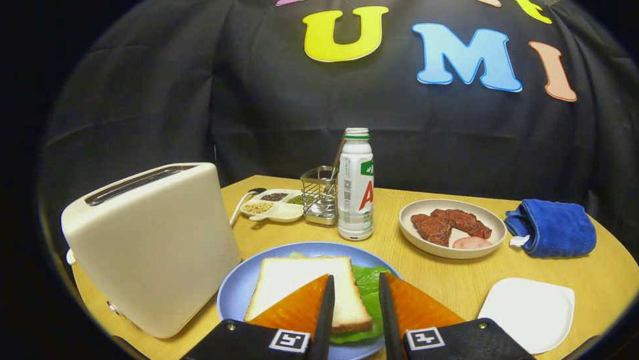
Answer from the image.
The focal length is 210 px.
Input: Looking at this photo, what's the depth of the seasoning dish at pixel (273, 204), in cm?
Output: roughly 48.2 cm
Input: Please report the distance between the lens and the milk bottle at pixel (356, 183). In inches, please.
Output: roughly 12.8 in
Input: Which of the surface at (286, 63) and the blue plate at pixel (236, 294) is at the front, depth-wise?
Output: the blue plate at pixel (236, 294)
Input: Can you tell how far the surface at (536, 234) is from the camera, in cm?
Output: roughly 19.8 cm
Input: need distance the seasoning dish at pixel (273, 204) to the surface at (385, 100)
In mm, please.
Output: roughly 473 mm
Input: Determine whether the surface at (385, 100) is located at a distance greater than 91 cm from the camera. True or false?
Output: false
